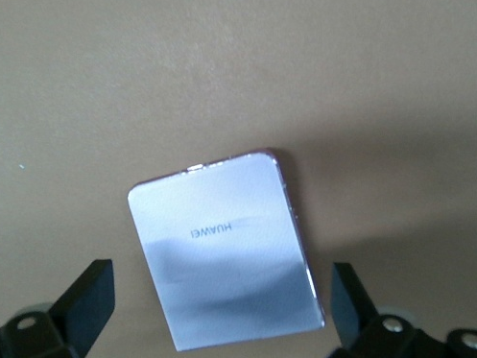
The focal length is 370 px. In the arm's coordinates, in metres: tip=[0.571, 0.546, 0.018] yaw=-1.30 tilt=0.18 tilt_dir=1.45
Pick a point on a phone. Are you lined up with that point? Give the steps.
Phone: pixel (227, 248)
Where the gripper would land: (230, 264)
Offset right in the image ≈ -0.001 m
Offset up in the image ≈ 0.008 m
Image right, in the arm's axes = (cos(yaw), sin(yaw)) = (cos(-1.30), sin(-1.30)) = (0.267, -0.964)
Image up, in the arm's axes = (-sin(yaw), cos(yaw)) = (0.964, 0.267)
Move = offset right * image right + offset up * image up = -0.001 * (0.267, -0.964) + 0.008 * (0.964, 0.267) = (0.007, 0.003) m
New position = tip + move = (0.571, 0.546) + (0.007, 0.003) = (0.578, 0.549) m
Length of the move = sqrt(0.007^2 + 0.003^2) = 0.008 m
Lined up (within 0.02 m)? 0.008 < 0.02, so yes
